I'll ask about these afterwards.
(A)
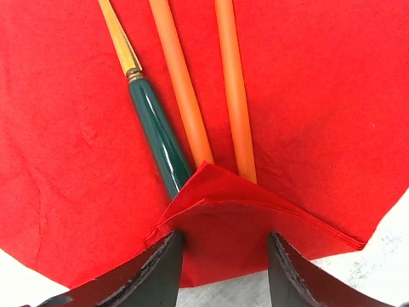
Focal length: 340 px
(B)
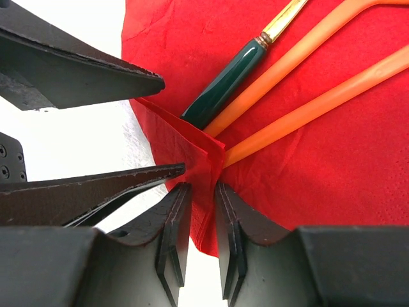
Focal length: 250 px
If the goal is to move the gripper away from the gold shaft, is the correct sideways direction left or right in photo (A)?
Right.
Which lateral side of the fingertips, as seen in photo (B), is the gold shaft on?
Right.
